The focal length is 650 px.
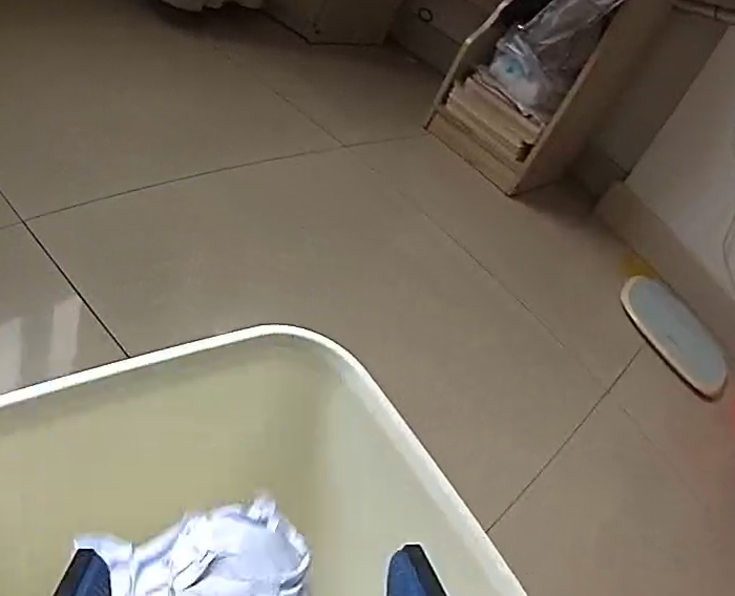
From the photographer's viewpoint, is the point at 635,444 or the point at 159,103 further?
the point at 159,103

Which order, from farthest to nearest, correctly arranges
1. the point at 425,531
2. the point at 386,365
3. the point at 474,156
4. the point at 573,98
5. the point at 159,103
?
the point at 474,156
the point at 573,98
the point at 159,103
the point at 386,365
the point at 425,531

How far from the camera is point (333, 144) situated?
1102mm

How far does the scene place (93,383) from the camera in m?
0.259

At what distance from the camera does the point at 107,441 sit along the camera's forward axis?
27.9 centimetres

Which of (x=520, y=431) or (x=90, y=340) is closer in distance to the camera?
(x=90, y=340)

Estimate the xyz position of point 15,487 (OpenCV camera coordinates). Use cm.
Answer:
(-15.5, 8.1, 24.7)

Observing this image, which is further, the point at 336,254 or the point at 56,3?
the point at 56,3

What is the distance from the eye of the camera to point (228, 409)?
32.5 cm

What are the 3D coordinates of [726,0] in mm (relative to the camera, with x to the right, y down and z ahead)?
(771, -645, 1106)

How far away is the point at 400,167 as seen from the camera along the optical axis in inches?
45.15

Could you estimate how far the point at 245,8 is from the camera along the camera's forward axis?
1.451 m

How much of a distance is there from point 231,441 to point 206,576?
0.634 ft

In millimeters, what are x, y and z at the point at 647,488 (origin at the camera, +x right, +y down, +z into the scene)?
(401, 246, 822)

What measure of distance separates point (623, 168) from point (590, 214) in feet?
0.476

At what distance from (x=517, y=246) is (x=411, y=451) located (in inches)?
34.01

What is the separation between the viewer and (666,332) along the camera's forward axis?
115.4 centimetres

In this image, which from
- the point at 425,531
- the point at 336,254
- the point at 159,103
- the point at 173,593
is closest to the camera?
the point at 173,593

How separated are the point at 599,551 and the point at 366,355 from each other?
0.367 metres

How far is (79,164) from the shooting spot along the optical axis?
790mm

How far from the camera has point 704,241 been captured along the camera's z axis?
127.9 cm

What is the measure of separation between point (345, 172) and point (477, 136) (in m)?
0.355

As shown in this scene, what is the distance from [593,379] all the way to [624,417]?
0.074 metres
